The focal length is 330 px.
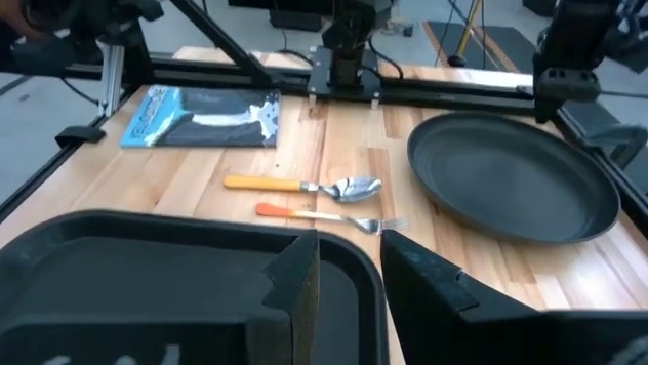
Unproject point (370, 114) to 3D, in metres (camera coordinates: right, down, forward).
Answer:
(0.078, -0.114, 0.557)

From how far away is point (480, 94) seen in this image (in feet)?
2.005

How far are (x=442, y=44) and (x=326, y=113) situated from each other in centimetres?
300.7

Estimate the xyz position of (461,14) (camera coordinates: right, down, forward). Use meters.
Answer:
(1.531, -1.861, 3.673)

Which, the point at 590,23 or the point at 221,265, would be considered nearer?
the point at 221,265

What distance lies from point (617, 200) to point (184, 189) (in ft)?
1.694

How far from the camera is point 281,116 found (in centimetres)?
53.5

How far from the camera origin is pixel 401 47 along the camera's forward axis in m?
3.037

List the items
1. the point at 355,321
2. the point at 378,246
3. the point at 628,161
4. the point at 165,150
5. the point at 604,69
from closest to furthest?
the point at 355,321, the point at 378,246, the point at 165,150, the point at 628,161, the point at 604,69

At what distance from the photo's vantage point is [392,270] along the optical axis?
0.303ft

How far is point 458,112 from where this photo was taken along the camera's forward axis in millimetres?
581

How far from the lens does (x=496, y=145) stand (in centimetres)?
50.4

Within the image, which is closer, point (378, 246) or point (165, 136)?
point (378, 246)

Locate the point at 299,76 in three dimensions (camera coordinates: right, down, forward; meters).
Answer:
(-0.044, -0.195, 0.611)

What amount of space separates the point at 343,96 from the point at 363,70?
0.246ft

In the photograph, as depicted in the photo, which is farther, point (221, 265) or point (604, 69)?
point (604, 69)

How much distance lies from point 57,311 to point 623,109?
3.295 meters

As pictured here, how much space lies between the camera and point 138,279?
307 mm

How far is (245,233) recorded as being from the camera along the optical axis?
333mm

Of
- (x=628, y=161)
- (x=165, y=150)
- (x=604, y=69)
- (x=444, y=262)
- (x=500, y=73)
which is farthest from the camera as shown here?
(x=604, y=69)

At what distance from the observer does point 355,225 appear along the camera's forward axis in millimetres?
376

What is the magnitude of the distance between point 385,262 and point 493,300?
0.040 metres

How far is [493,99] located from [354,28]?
0.944 feet
